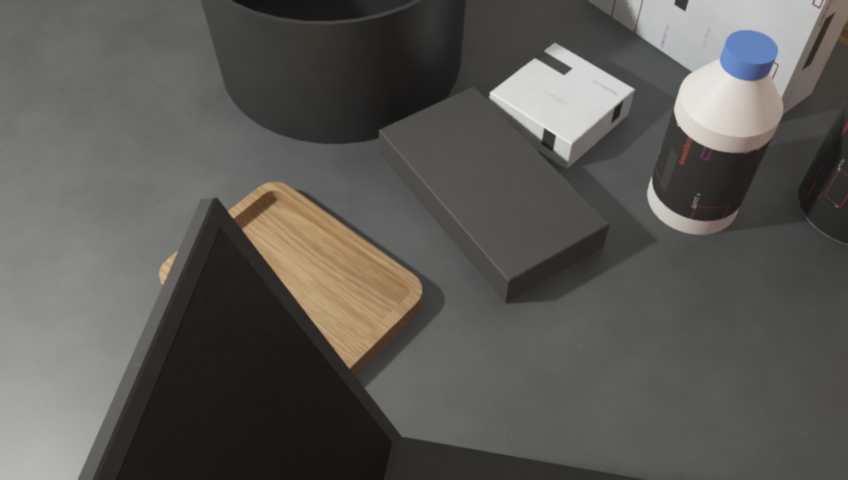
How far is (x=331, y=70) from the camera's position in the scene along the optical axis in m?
0.595

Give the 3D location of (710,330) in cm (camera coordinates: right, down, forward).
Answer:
(18.3, 5.8, 56.0)

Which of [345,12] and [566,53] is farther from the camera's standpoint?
[345,12]

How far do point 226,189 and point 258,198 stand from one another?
3.6cm

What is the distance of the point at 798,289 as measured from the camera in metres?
0.579

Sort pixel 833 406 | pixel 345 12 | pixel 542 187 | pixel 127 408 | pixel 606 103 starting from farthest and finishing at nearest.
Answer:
1. pixel 345 12
2. pixel 606 103
3. pixel 542 187
4. pixel 833 406
5. pixel 127 408

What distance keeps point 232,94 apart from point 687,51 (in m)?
0.358

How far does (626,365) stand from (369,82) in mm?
257

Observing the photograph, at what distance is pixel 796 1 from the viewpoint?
0.593 m

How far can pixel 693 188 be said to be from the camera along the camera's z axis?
57.2cm

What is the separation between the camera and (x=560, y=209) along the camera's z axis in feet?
1.917

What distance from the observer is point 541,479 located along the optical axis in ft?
1.602

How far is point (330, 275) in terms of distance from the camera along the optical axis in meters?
0.581

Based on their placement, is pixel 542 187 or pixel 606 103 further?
pixel 606 103

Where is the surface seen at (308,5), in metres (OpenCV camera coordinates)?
(-0.098, -0.199, 0.746)

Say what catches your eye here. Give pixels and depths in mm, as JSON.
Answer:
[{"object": "bottle", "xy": [717, 136], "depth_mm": 532}]

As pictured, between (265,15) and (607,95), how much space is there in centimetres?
25.4

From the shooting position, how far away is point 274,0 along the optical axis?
750 mm
